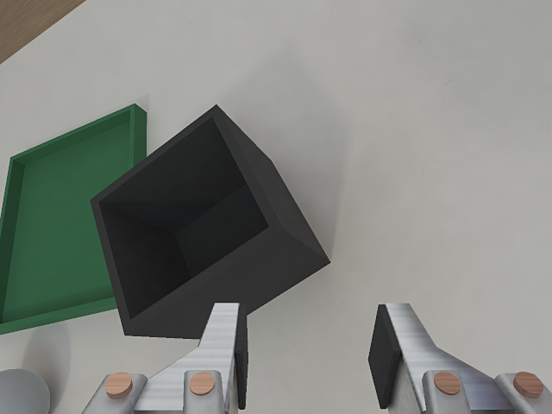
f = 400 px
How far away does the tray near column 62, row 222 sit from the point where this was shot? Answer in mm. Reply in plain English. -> Looks like 384 mm.
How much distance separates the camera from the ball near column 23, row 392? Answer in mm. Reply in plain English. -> 291 mm from the camera.
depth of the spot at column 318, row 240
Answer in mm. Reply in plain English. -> Somewhere near 275 mm.
